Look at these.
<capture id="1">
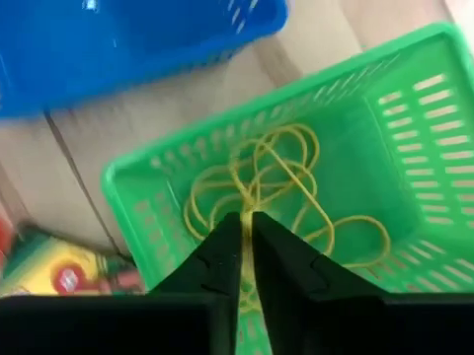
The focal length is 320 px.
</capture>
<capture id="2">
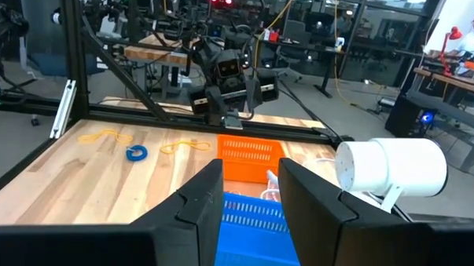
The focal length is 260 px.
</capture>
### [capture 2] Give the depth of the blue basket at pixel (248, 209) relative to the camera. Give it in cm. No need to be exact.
43 cm

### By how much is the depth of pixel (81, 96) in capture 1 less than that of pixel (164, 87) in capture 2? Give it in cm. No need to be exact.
247 cm

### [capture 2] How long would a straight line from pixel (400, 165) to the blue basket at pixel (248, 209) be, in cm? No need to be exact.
26 cm

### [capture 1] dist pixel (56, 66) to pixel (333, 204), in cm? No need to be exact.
17 cm

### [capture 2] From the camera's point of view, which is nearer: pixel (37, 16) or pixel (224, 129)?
Pixel (224, 129)

